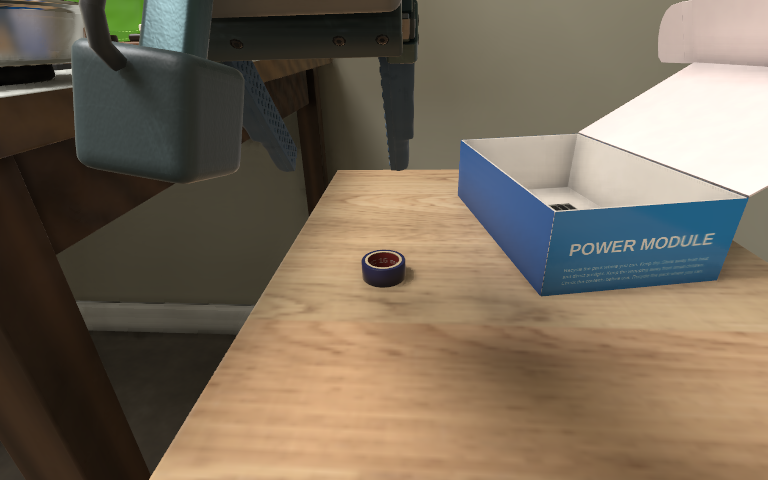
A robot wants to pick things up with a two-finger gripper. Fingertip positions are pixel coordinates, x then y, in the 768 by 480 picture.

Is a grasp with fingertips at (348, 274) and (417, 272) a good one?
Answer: Yes

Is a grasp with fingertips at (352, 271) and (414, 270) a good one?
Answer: Yes

